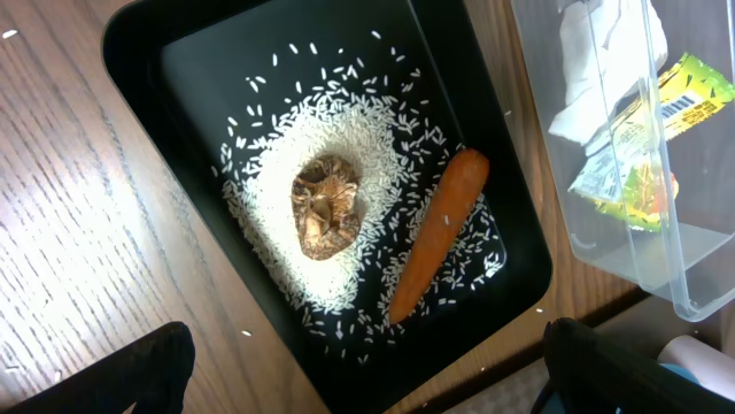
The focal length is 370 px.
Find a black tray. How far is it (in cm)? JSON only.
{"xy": [151, 23], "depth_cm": 18.3}
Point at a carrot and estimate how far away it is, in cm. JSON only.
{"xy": [436, 235], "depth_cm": 25.5}
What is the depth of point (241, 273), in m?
0.231
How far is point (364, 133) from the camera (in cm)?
24.9
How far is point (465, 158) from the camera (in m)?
0.252
